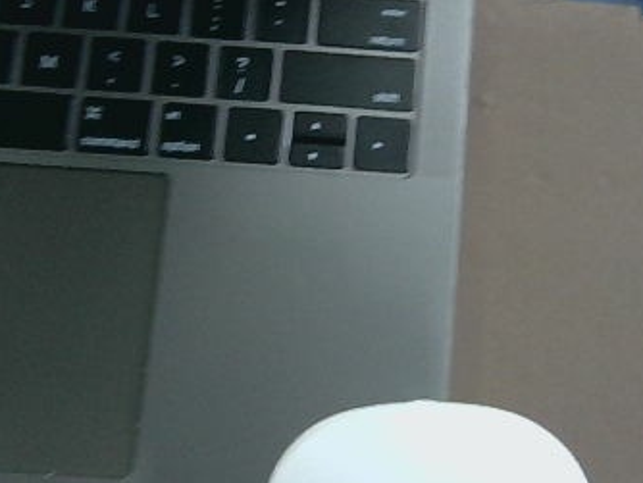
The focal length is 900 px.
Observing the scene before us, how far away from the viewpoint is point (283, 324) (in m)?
0.256

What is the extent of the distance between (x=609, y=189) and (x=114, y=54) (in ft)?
0.511

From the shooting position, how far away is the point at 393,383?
0.255m

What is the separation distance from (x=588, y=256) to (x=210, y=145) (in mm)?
119

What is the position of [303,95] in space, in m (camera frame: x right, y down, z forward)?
(-0.005, -0.043, 0.263)

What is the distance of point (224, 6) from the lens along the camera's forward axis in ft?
0.876

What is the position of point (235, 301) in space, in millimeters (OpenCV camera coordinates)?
(-24, 17, 257)

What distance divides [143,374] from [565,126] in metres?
0.148

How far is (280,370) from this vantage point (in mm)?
255

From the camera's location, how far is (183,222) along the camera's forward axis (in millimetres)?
260

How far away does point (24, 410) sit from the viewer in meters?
0.255

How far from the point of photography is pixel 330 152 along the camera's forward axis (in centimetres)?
26.1

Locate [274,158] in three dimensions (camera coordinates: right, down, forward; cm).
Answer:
(-1.4, -2.4, 26.1)

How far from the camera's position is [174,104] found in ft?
0.864

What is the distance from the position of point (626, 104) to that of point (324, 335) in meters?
0.121

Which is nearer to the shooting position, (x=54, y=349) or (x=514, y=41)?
(x=54, y=349)

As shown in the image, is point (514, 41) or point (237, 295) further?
point (514, 41)

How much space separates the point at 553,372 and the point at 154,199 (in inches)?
5.04

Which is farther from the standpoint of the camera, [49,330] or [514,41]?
[514,41]

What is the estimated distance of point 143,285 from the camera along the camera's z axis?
0.258m

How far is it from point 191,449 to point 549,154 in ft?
0.453
